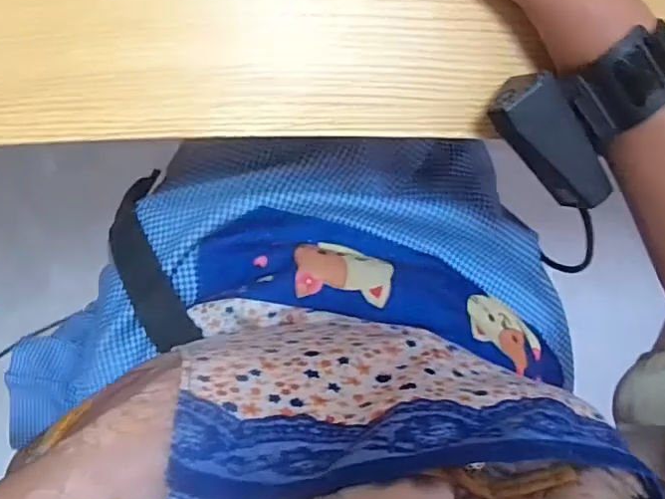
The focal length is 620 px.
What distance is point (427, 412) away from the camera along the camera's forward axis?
224 mm

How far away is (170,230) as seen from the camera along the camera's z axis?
0.393 m

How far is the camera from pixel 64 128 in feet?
0.953

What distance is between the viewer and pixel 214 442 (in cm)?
20.5

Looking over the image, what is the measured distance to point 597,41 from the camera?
0.247 meters

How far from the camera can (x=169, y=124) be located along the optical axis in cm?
29.5

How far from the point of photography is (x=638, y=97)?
24.9 cm

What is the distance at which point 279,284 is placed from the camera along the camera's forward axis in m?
0.368

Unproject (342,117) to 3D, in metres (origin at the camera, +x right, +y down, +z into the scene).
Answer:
(0.006, -0.065, 0.299)

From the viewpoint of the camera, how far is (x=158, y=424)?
20.2 centimetres
